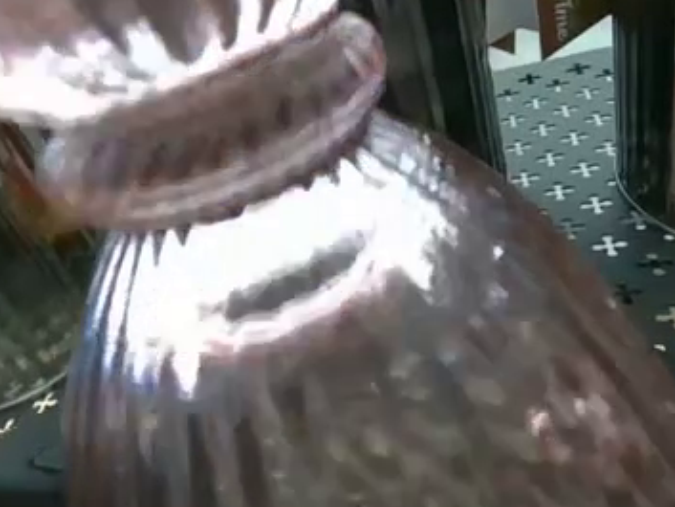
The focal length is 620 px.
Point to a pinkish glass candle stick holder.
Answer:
(301, 333)

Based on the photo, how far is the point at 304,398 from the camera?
6.1 cm

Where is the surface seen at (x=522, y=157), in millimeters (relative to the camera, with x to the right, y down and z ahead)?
(56, -29, 186)

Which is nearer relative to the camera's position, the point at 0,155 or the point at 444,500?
the point at 444,500

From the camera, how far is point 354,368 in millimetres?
61

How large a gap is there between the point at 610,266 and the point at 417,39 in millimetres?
68

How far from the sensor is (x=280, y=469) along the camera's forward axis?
0.060 m

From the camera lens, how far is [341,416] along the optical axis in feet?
0.199

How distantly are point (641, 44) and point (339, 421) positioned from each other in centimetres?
10.9

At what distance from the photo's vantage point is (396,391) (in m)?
0.061

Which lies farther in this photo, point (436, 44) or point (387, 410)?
point (436, 44)

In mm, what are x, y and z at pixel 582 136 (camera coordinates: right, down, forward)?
(74, -35, 187)

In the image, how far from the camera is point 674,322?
0.414 feet

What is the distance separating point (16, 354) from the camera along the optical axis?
0.159 metres

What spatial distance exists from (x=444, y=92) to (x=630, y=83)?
0.137ft

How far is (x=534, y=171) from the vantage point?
179mm

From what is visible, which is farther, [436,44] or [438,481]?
[436,44]

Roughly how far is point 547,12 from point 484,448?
0.120 meters
